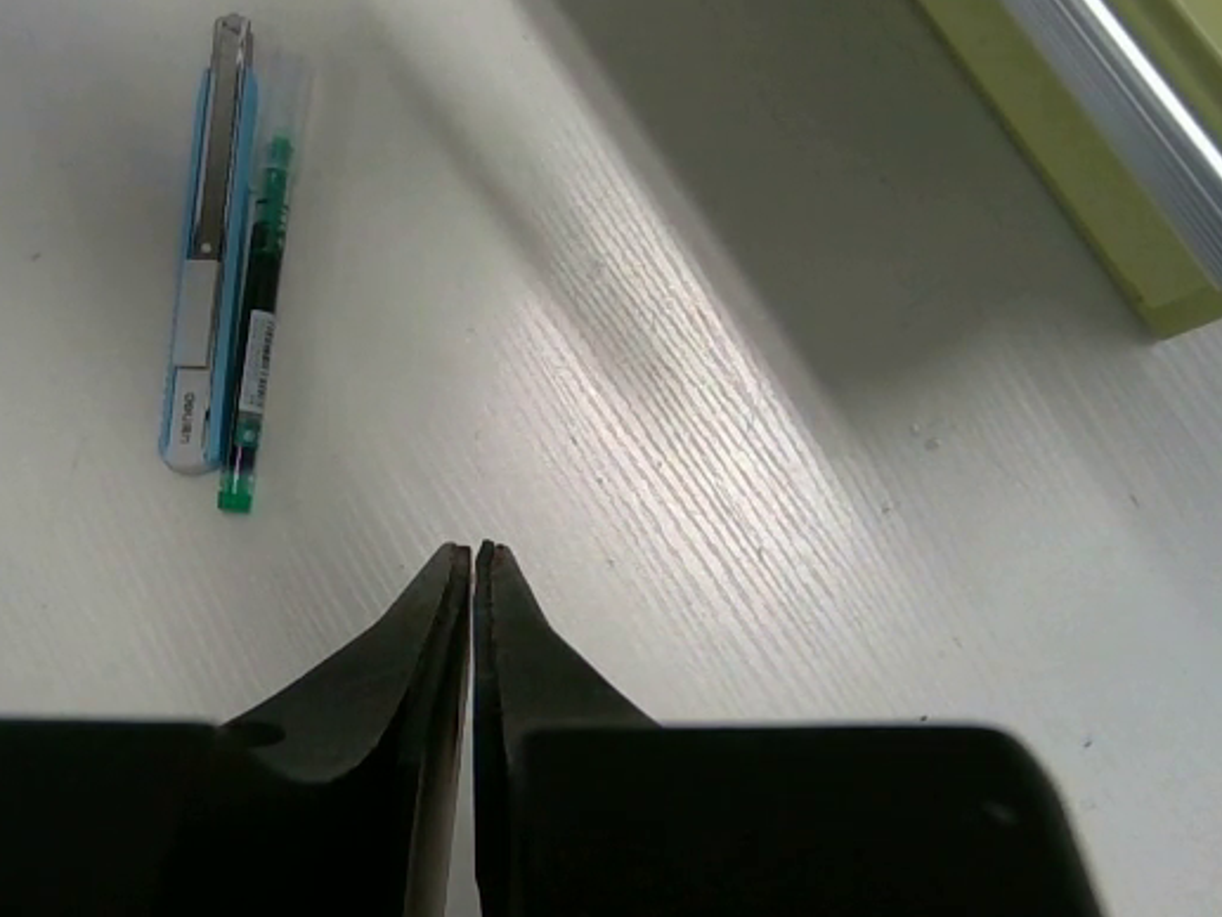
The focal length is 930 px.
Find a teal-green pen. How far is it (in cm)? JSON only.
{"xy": [284, 74], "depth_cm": 28.6}
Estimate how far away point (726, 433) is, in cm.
26.5
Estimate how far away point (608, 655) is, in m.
0.26
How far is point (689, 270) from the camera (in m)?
0.27
